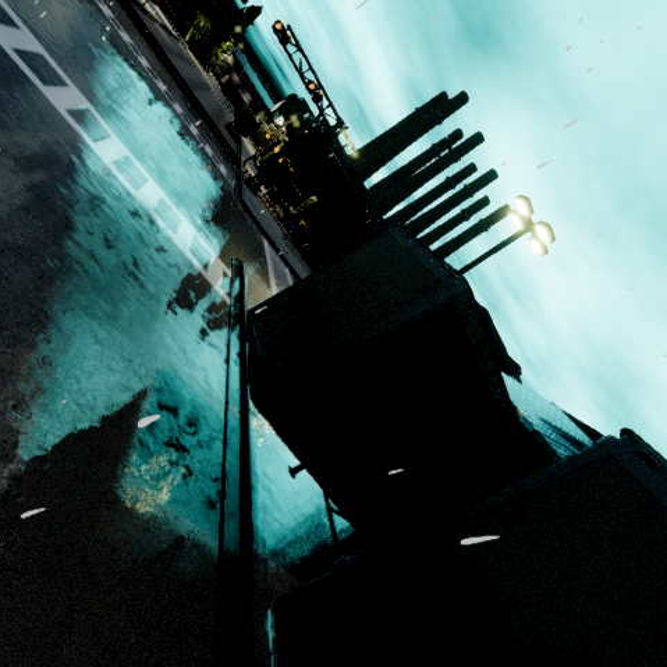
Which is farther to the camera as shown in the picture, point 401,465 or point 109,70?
point 109,70

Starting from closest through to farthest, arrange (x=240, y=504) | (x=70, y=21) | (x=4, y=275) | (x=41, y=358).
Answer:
(x=41, y=358)
(x=4, y=275)
(x=240, y=504)
(x=70, y=21)

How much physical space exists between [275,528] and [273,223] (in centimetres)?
3249

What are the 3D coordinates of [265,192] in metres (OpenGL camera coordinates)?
(-7.30, 14.63, -48.38)

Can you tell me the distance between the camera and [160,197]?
13783mm

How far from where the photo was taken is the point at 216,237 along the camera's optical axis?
56.3 feet

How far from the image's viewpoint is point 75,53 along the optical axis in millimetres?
14946

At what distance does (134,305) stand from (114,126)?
28.6ft

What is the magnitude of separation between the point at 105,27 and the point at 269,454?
949 inches

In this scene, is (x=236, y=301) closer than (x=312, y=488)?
No

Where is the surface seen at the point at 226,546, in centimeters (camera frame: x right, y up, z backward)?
(-152, -301, -604)

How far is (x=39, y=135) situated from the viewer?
8.93m

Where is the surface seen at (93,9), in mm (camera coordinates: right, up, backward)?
(-11665, 15608, -22864)

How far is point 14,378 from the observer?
187 inches

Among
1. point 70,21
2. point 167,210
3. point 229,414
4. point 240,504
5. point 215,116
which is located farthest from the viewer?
point 215,116

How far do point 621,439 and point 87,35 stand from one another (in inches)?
880

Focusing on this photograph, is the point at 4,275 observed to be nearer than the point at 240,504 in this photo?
Yes

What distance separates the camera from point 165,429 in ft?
21.7

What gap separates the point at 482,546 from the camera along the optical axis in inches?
113

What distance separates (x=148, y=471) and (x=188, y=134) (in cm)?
2506

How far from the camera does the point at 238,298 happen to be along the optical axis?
14490 mm

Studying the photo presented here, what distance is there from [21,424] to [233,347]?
6826mm

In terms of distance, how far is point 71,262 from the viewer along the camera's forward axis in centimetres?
716
